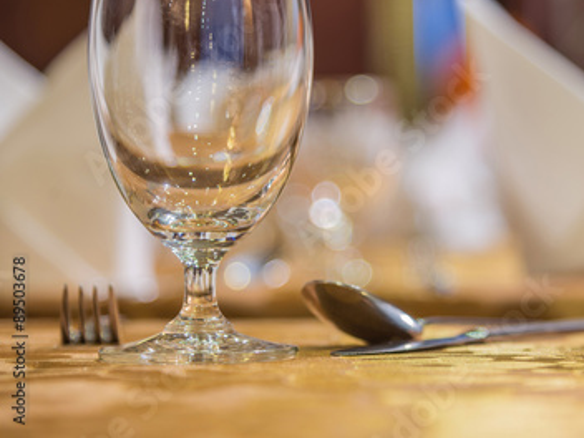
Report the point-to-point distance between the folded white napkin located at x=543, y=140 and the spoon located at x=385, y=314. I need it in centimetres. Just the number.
46.0
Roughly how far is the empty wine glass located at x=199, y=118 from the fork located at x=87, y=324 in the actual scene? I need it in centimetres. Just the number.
12.5
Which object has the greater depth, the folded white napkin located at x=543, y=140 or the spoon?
folded white napkin
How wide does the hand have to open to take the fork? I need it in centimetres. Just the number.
2.3
